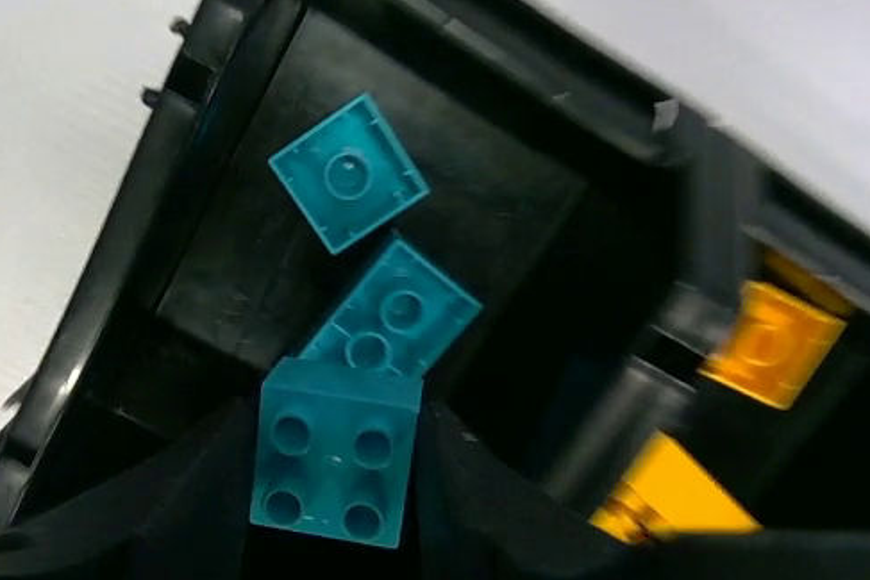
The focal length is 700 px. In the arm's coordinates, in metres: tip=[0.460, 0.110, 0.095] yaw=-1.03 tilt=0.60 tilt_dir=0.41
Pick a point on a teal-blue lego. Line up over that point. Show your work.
Teal-blue lego: pixel (338, 423)
Going straight down, the gripper lands at: (331, 415)
Error right in the image: about 0.001 m
Error up in the image: about 0.004 m
Image right, in the arm's axes = (cos(yaw), sin(yaw)) = (cos(-1.03), sin(-1.03)) = (0.515, -0.857)
Image up, in the arm's axes = (-sin(yaw), cos(yaw)) = (0.857, 0.515)
Move = error right * image right + error up * image up = 0.001 * (0.515, -0.857) + 0.004 * (0.857, 0.515) = (0.004, 0.001) m
Goal = tip + move = (0.460, 0.110) + (0.004, 0.001) = (0.464, 0.111) m
Length of the move = sqrt(0.004^2 + 0.001^2) = 0.004 m
Already lined up (within 0.02 m)? 0.004 < 0.02, so yes
